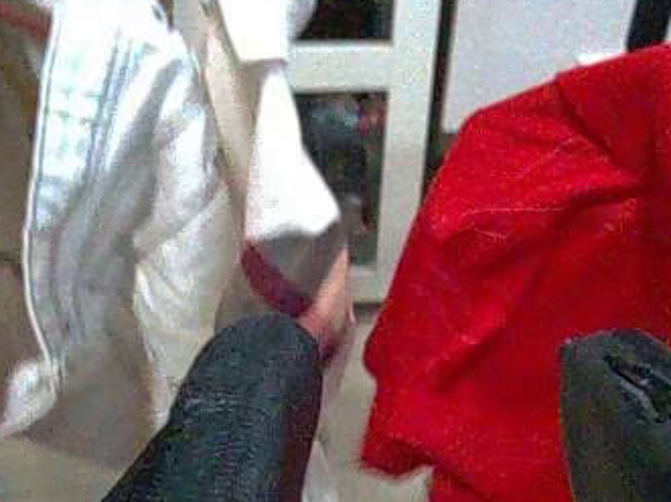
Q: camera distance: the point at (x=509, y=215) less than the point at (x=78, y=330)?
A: Yes
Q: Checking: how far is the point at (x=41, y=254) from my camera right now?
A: Close to 0.422 m.
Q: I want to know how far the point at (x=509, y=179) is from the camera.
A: 0.343 m, roughly.
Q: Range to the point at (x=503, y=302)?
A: Looks like 0.351 m.
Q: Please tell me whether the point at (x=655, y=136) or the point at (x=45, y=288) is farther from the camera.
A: Probably the point at (x=45, y=288).
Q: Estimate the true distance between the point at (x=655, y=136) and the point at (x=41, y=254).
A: Best guess: 0.294 m.
